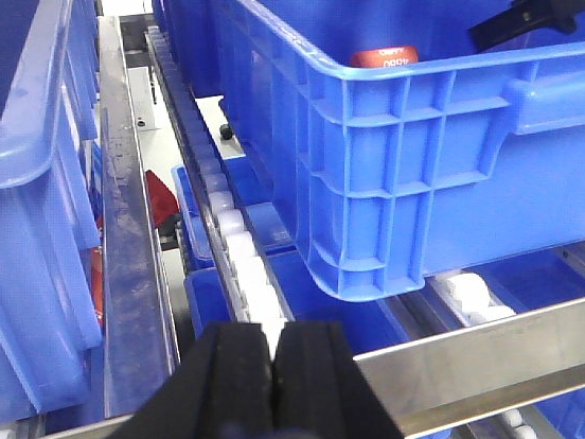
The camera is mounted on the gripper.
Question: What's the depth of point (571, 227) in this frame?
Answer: 39.2 cm

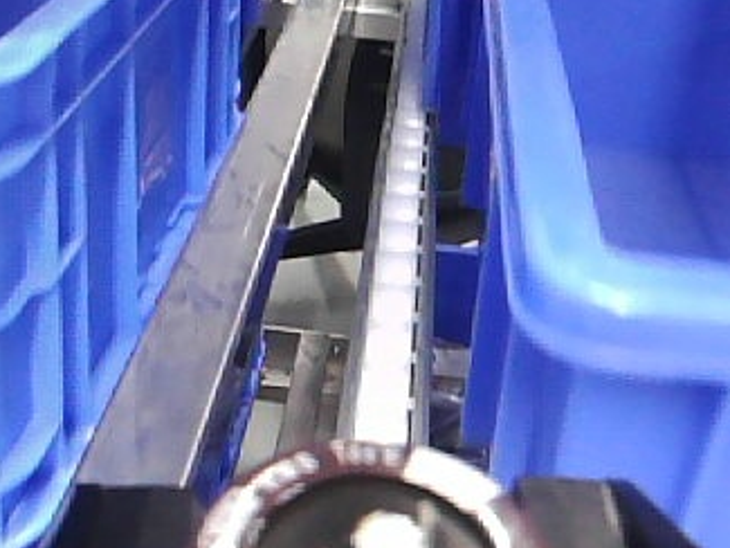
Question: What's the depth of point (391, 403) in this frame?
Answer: 46.5 cm

